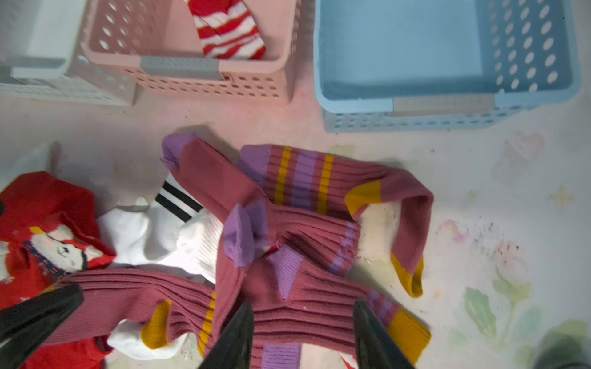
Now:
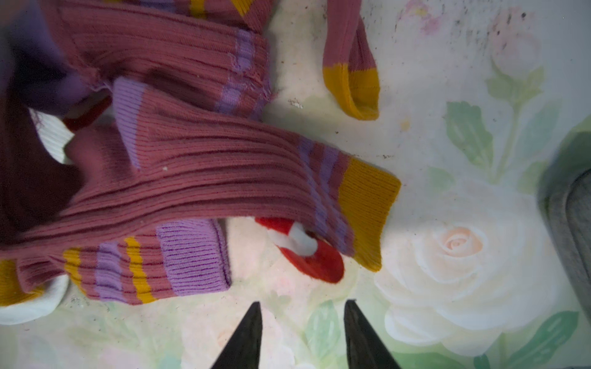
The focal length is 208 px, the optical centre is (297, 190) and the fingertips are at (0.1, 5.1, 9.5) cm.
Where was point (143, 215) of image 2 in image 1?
[287, 332]
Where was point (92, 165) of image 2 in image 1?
[261, 289]
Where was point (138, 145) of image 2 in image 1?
[292, 289]
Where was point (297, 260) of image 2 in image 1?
out of view
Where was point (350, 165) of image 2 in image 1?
[398, 313]
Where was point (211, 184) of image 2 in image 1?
[330, 326]
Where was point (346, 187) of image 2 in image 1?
[393, 328]
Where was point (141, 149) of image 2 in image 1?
[293, 292]
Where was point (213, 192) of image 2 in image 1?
[332, 332]
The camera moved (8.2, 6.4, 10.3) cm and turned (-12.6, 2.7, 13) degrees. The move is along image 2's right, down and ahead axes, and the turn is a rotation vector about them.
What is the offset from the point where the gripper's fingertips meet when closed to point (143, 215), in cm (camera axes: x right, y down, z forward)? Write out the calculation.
Match in image 1: (287, 332)
Lens distortion: small
Without the rotation = (287, 332) rotated by (12.6, -2.7, -13) degrees = (303, 273)
Parallax in x = 303 − 143 = 160 px
Pixels from centre = 303 − 297 = 6 px
Depth = (focal length × move right − pixels from centre × move ahead) ÷ parallax = (208 × 8.2 − 6 × 10.3) ÷ 160 = (1705.6 − 61.8) ÷ 160 = 1643.8 ÷ 160 = 10.3 cm
Right of the camera ≈ -7.7 cm
Down from the camera ≈ 1.1 cm
From the fingertips = (right, down, depth) − fingertips = (-7.7, 1.1, 10.3) − (0.1, 5.1, 9.5) = (-7.8, -4.0, 0.8) cm
Between the fingers? no
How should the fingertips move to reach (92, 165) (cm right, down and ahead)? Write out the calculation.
Match in image 1: (261, 289)
Lens distortion: small
Without the rotation = (261, 289) rotated by (12.6, -2.7, -13) degrees = (271, 244)
Parallax in x = 271 − 92 = 179 px
Pixels from centre = 271 − 297 = -26 px
Depth = (focal length × move right − pixels from centre × move ahead) ÷ parallax = (208 × 8.2 − (-26) × 10.3) ÷ 179 = (1705.6 − (-267.8)) ÷ 179 = 1973.4 ÷ 179 = 11.0 cm
Right of the camera = (x − centre x) × depth ÷ focal length = (92 − 297) × 11.0 ÷ 208 = -10.8 cm
Down from the camera = (y − centre y) × depth ÷ focal length = (165 − 190) × 11.0 ÷ 208 = -1.3 cm
From the fingertips = (right, down, depth) − fingertips = (-10.8, -1.3, 11.0) − (0.1, 5.1, 9.5) = (-10.9, -6.4, 1.5) cm
Between the fingers? no
